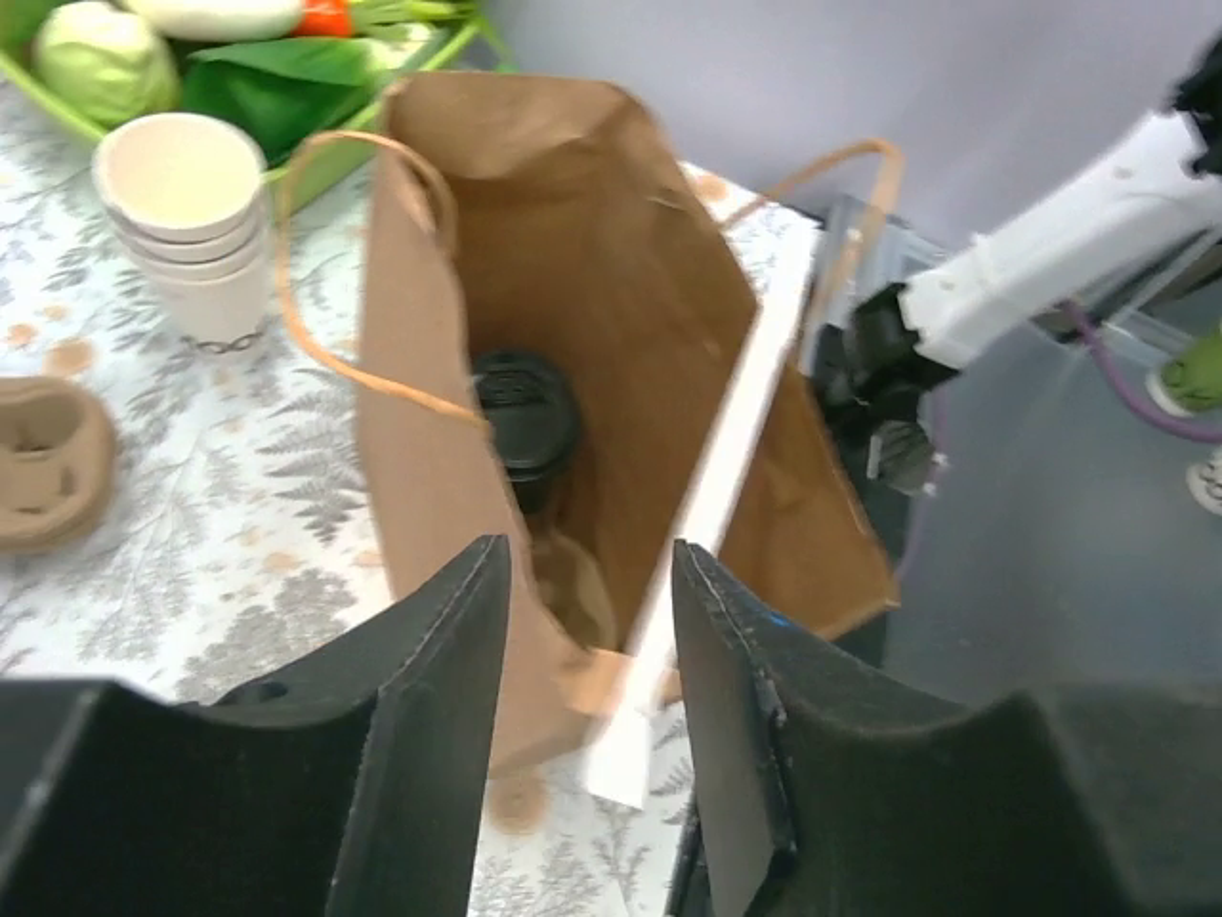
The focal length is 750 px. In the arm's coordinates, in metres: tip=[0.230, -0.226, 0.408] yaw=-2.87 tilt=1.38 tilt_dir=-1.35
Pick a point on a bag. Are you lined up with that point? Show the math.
Bag: pixel (541, 224)
Going straight down, the gripper lands at: (444, 770)
Offset right in the picture ≈ 0.009 m
Offset up in the picture ≈ 0.249 m
Picture right, in the arm's axes = (cos(yaw), sin(yaw)) = (cos(-2.87), sin(-2.87)) = (-0.963, -0.268)
Picture up, in the arm's axes = (-sin(yaw), cos(yaw)) = (0.268, -0.963)
Move = offset right × picture right + offset up × picture up = 0.009 × (-0.963, -0.268) + 0.249 × (0.268, -0.963) = (0.058, -0.242) m
Target = tip + move = (0.230, -0.226) + (0.058, -0.242) = (0.288, -0.468) m
Length of the move = √(0.058² + (-0.242)²) = 0.249 m
Lined up (within 0.02 m)? 0.249 ≥ 0.02, so no
